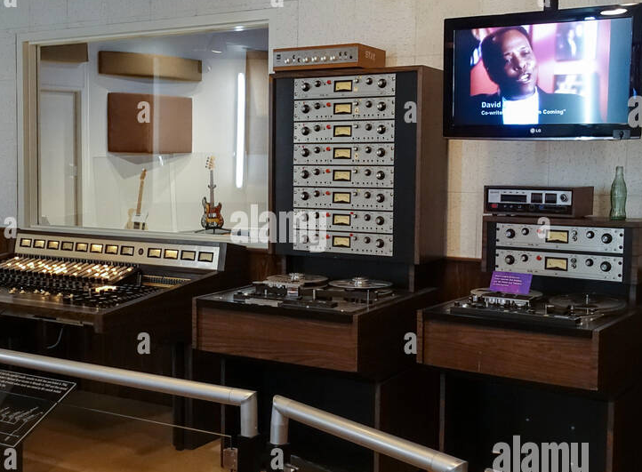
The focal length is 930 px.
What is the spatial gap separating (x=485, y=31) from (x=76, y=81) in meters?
2.93

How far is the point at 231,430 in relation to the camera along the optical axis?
13.6ft

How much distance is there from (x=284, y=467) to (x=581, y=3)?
2.78 m

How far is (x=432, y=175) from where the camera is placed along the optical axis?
431 cm

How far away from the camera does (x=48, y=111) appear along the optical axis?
5.94 meters

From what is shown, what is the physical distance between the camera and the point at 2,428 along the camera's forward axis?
9.52 feet

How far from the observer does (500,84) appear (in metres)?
3.88

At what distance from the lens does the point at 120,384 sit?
258 cm

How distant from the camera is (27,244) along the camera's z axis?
18.3 ft

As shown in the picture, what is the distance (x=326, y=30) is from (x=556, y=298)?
6.07 ft

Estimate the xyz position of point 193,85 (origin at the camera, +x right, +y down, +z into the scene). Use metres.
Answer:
(-0.74, -0.87, 5.42)

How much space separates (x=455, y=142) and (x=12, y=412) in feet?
8.10

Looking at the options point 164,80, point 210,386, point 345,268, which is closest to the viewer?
point 210,386

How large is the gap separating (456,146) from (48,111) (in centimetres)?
282

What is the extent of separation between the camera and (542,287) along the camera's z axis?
13.2 ft

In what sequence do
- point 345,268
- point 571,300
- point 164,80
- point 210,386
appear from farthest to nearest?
1. point 164,80
2. point 345,268
3. point 571,300
4. point 210,386

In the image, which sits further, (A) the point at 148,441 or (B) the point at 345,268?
(B) the point at 345,268

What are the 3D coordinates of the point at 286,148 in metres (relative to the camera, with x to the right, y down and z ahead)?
(-0.17, -0.42, 4.50)

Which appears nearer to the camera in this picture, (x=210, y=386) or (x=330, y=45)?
(x=210, y=386)

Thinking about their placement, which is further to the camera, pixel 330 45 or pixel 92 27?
pixel 92 27

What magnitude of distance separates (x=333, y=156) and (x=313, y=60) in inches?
18.1

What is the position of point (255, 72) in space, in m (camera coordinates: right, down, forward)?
(-0.36, -0.90, 5.16)

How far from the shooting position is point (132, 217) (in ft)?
18.4
